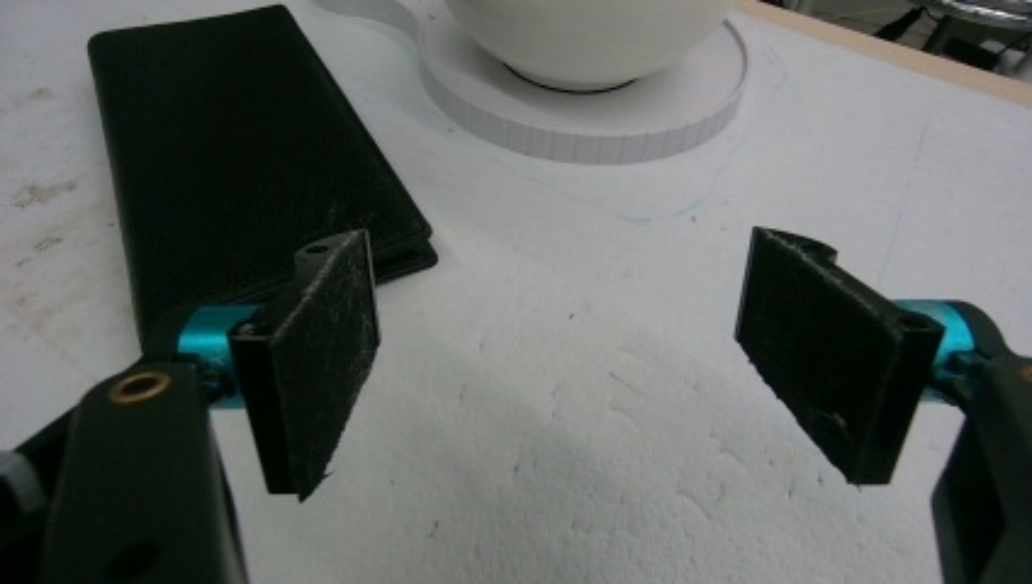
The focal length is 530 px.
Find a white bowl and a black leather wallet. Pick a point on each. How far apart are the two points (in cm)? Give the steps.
White bowl: at (582, 45), depth ≈ 20.0 cm
Black leather wallet: at (251, 171), depth ≈ 19.2 cm
Offset in the image plane ≈ 13.2 cm
Depth offset = 20.0 - 19.2 = 0.8 cm
Total distance = √(offset in the image plane² + depth offset²) = √(13.2² + 0.8²) = 13.2 cm
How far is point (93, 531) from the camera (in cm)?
4.9
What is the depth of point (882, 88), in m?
0.279
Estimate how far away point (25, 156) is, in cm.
22.1
